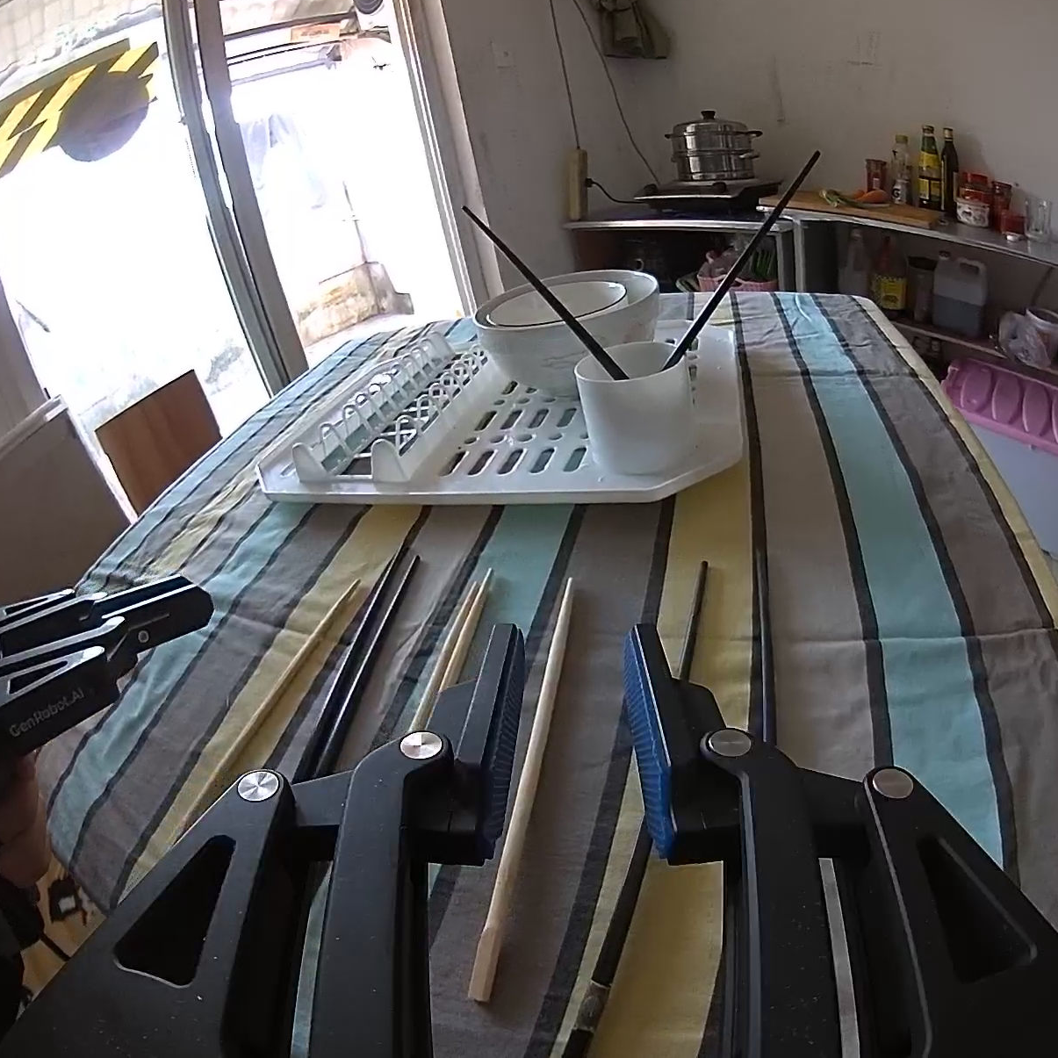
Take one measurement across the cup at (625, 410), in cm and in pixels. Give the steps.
Physical size ≈ 6.4 cm
Edges: (584, 419), (691, 398)
Size in pixels = sqrt((691 - 584)^2 + (419 - 398)^2) = 109 px
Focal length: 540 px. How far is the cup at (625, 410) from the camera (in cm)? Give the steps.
Distance = focal length * physical size / size in pixels = 540 * 6.4 / 109 = 31.7 cm
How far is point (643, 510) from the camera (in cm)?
31.2
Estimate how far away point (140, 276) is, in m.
0.896
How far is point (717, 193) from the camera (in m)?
1.204
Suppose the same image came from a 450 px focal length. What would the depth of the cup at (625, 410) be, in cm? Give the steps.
Distance = focal length * physical size / size in pixels = 450 * 6.4 / 109 = 26.4 cm
